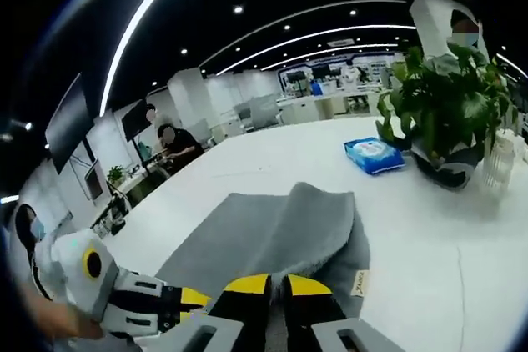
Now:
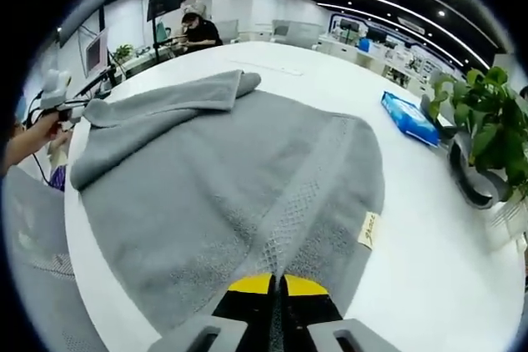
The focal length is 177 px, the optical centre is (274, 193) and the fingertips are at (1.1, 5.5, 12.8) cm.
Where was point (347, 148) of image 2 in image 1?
[325, 226]
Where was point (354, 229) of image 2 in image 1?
[346, 288]
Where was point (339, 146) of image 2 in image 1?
[318, 224]
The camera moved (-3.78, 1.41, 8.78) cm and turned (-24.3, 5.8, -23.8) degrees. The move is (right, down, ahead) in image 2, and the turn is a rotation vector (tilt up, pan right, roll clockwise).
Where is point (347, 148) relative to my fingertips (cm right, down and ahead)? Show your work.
Same point in image 1: (325, 226)
Lens distortion: too large to triangulate
Depth ≈ 19.2 cm
Right of the camera ≈ 8.6 cm
Down from the camera ≈ -5.2 cm
From the fingertips = (right, down, depth) - fingertips = (8.6, -5.2, 19.2) - (1.1, 5.5, 12.8) = (7.5, -10.7, 6.4) cm
If I closed now, would that point be between the fingertips? no
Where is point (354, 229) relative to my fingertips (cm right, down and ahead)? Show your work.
Same point in image 1: (346, 288)
Lens distortion: too large to triangulate
Depth ≈ 13.4 cm
Right of the camera ≈ 6.7 cm
Down from the camera ≈ 3.0 cm
From the fingertips = (right, down, depth) - fingertips = (6.7, 3.0, 13.4) - (1.1, 5.5, 12.8) = (5.6, -2.5, 0.6) cm
If I closed now, would that point be between the fingertips? no
